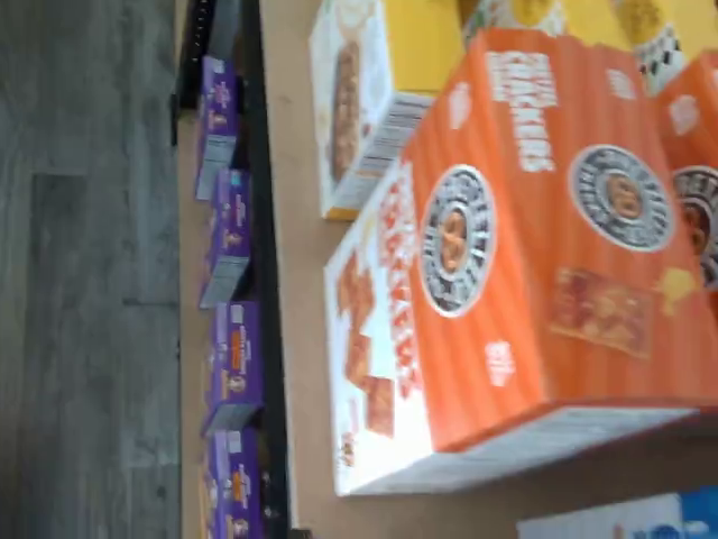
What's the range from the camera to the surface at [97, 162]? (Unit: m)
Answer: 1.199 meters.
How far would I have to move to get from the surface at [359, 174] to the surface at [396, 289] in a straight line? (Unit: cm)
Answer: 11.3 centimeters.
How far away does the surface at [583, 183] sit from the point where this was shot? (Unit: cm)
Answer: 22.6 centimeters.
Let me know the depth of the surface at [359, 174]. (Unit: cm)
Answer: 38.9 centimeters.
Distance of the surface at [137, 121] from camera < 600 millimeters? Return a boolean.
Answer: False
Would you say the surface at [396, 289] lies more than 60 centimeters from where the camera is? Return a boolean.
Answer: False
